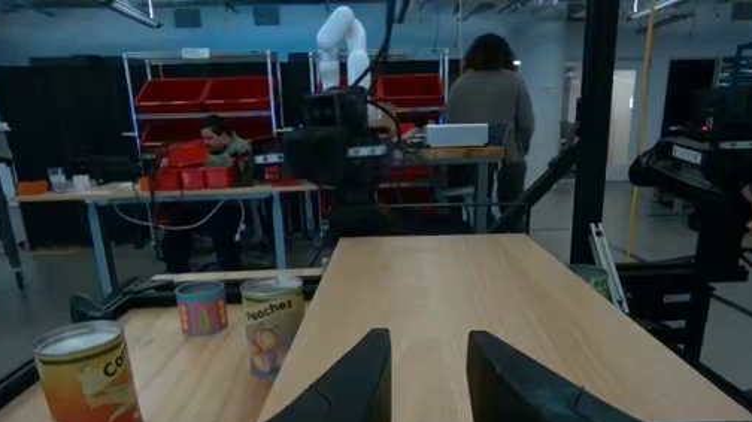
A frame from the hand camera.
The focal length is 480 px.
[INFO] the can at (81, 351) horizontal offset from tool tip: 26.3 cm to the left
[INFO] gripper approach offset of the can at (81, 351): 24.4 cm
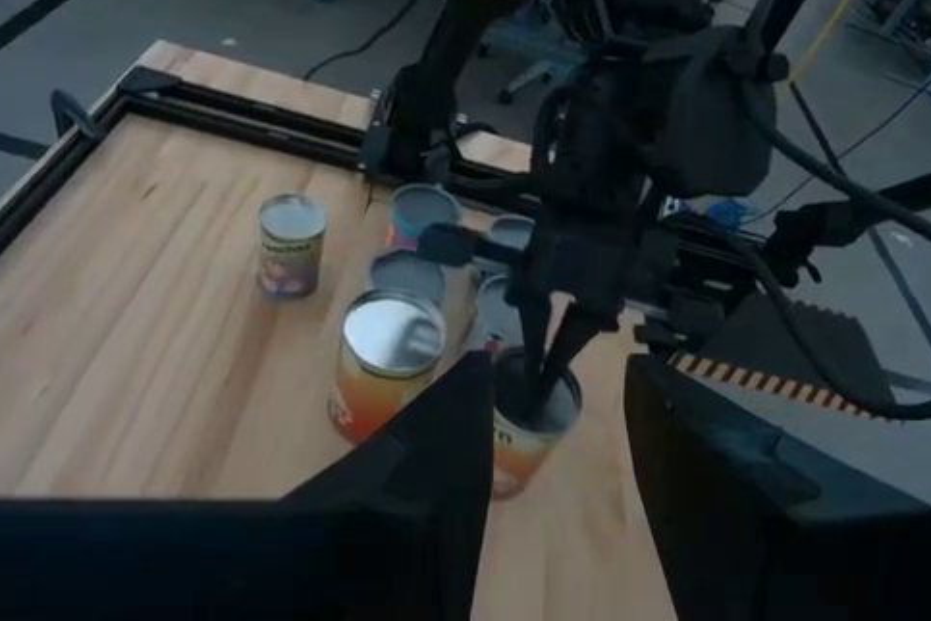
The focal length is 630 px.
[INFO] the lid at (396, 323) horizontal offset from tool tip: 8.8 cm to the left
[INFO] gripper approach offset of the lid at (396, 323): 27.9 cm
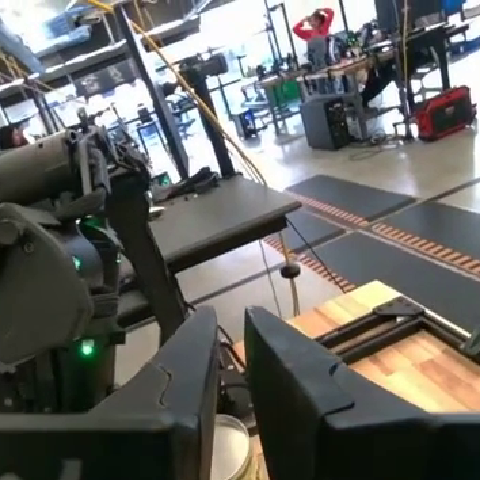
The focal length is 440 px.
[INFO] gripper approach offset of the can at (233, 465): 14.2 cm
